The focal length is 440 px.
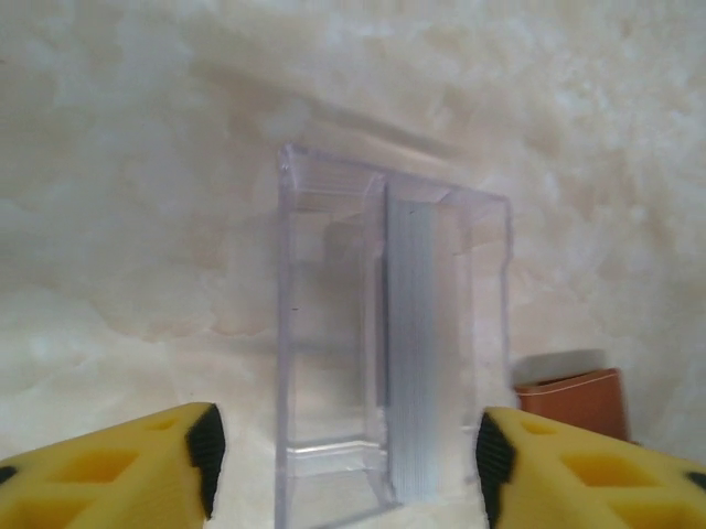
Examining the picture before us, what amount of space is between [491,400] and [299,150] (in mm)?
152

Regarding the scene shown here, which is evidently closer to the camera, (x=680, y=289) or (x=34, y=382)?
(x=34, y=382)

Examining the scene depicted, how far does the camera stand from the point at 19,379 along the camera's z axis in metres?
0.138

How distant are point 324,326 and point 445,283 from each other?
72 millimetres

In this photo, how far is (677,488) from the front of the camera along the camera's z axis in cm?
5.9

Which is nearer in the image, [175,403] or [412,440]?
[412,440]

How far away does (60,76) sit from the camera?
151 mm

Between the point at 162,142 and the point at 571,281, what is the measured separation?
224 mm

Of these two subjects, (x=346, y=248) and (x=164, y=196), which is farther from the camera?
(x=346, y=248)

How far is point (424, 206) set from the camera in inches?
4.96

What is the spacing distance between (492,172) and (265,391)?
6.32 inches

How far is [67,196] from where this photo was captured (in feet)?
0.487

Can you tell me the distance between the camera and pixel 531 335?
0.760ft

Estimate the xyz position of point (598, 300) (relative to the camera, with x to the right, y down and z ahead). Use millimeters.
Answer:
(151, 19, 257)

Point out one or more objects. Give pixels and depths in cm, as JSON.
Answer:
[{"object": "desk", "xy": [132, 220], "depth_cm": 15.6}]

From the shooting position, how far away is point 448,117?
222 millimetres

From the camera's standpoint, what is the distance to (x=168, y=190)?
0.532 ft

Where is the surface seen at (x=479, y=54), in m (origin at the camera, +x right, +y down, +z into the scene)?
(0.073, -0.117, 0.236)
